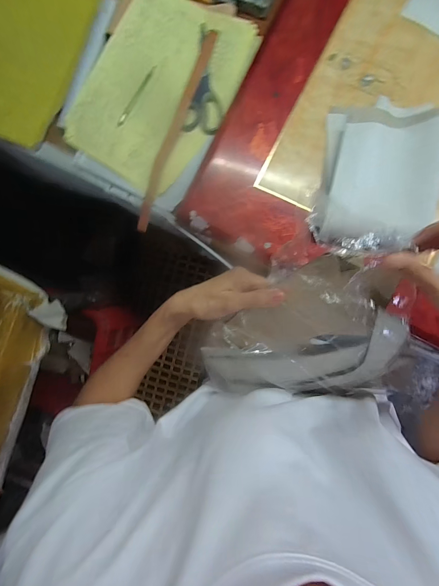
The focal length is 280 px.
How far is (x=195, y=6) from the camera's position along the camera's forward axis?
504mm

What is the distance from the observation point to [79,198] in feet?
3.41

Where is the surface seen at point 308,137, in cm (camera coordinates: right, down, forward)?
(14.4, -25.1, 44.9)

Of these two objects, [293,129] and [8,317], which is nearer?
[293,129]

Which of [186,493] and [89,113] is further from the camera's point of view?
[89,113]

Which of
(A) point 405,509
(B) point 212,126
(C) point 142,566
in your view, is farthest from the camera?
(B) point 212,126

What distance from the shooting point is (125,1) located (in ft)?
1.67

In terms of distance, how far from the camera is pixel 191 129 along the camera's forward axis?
49.9 centimetres

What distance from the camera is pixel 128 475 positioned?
22.2cm

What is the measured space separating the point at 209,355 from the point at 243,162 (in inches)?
12.58

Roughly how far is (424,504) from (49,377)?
119.4 centimetres

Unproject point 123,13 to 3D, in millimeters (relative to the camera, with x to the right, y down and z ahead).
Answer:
(-175, -509, 505)

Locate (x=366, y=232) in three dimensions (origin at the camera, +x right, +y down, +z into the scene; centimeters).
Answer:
(21.3, -8.8, 40.3)

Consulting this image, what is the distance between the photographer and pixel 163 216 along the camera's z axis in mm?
497

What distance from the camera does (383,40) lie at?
443 mm

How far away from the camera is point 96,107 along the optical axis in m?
0.51

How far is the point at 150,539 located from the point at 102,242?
1116 millimetres

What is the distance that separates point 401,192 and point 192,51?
44.6 centimetres

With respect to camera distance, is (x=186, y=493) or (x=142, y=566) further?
(x=186, y=493)

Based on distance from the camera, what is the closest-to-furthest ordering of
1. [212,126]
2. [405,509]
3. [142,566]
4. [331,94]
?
[142,566], [405,509], [331,94], [212,126]

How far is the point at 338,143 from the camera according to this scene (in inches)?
16.87

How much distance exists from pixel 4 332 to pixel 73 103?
0.47 metres

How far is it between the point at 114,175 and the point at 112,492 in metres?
0.48
